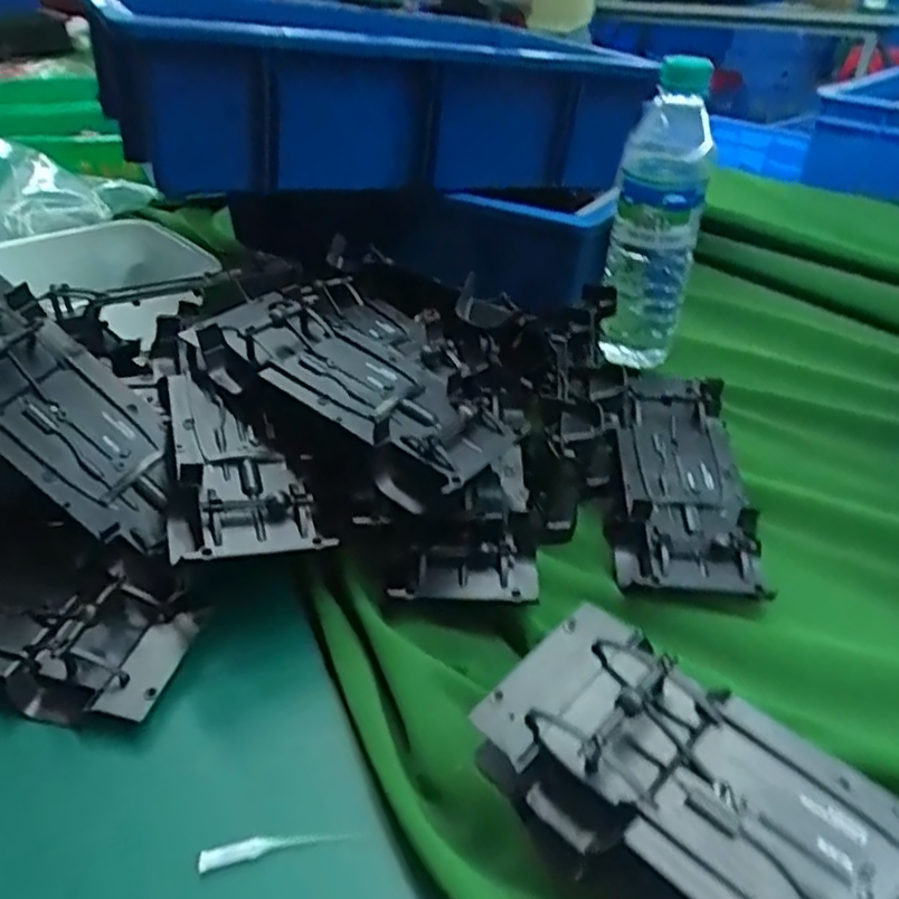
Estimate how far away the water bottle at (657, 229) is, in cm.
56.8
